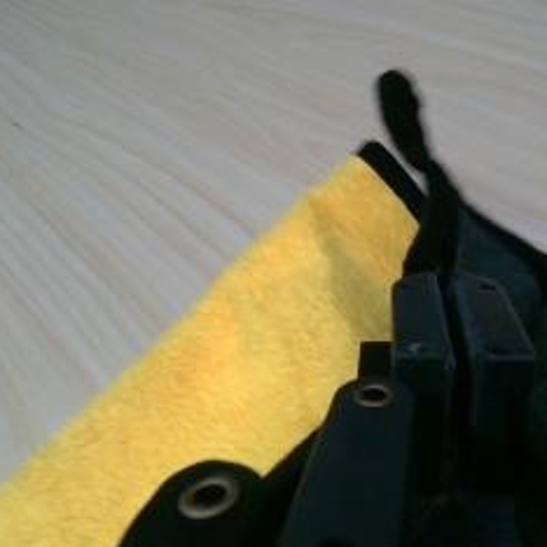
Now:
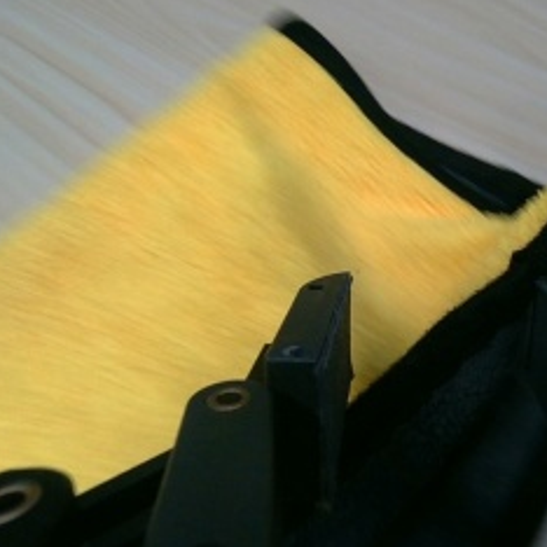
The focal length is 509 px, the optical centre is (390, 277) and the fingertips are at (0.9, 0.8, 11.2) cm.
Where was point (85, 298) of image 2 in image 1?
[210, 389]
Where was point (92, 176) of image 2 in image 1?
[215, 289]
